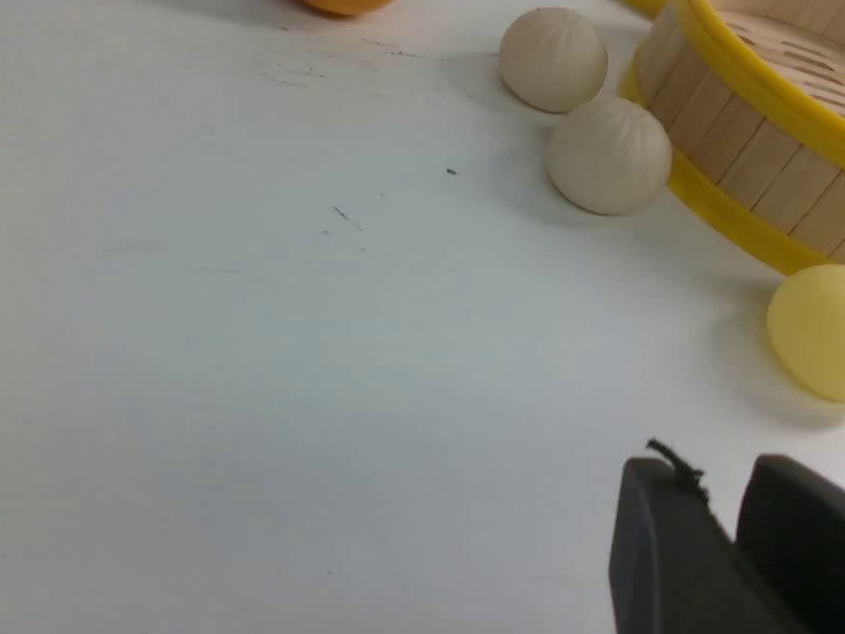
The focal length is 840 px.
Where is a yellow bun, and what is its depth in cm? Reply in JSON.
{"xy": [841, 332], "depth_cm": 29.7}
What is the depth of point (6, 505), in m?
0.202
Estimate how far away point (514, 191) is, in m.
0.349
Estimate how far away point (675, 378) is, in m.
0.299
